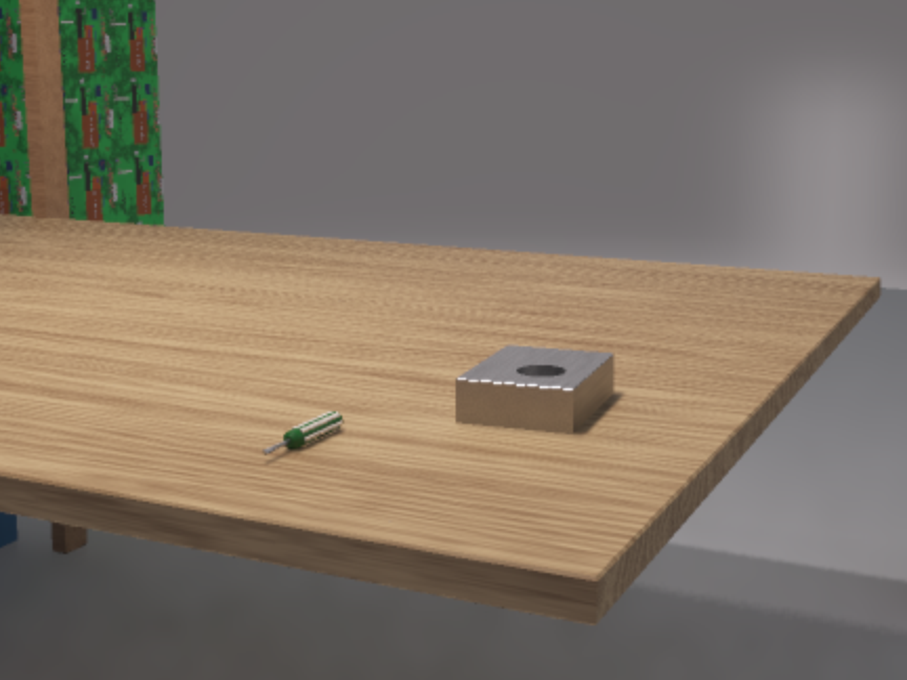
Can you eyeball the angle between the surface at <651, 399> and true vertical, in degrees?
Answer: about 90 deg
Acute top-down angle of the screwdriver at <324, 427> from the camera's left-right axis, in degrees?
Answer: about 63 deg
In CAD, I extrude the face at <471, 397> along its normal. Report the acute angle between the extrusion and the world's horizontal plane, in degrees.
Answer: about 0 deg
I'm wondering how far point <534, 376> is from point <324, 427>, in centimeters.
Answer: about 17.4cm
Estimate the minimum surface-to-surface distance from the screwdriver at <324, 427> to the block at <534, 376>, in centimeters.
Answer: about 9.1cm
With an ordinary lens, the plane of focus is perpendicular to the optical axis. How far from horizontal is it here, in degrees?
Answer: about 77 deg
